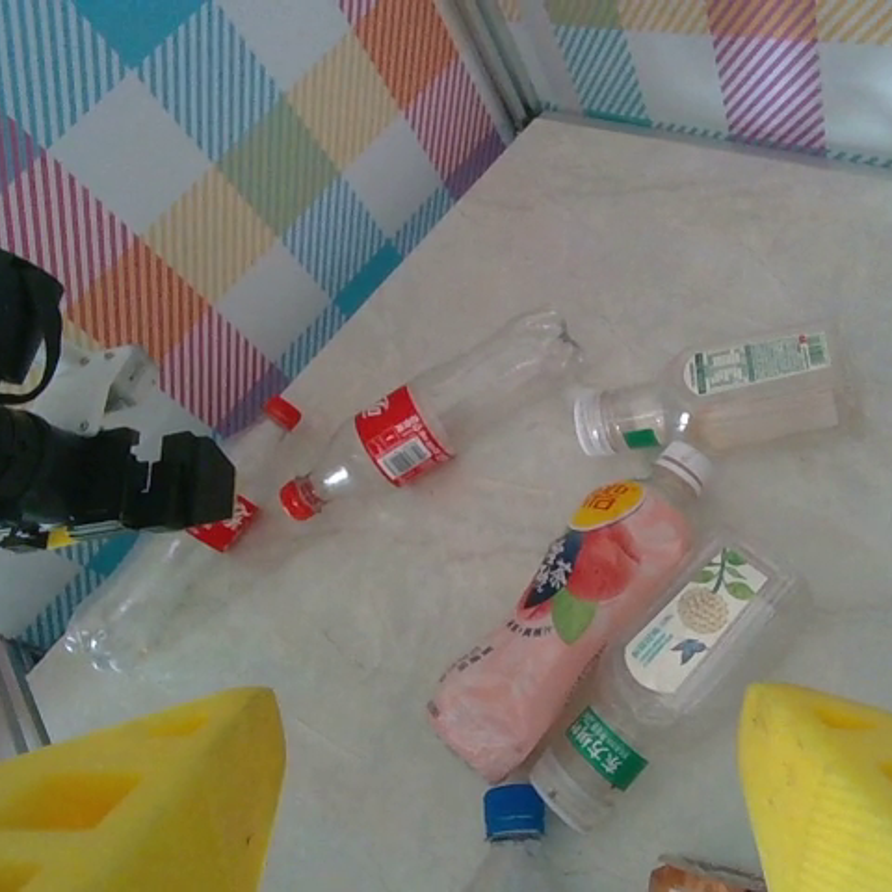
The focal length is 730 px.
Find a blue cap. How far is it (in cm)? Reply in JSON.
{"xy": [511, 813], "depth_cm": 35.5}
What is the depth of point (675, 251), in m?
0.557
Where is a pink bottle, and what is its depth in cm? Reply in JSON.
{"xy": [571, 614], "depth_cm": 37.1}
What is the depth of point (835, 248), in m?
0.496
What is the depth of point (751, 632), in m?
0.343
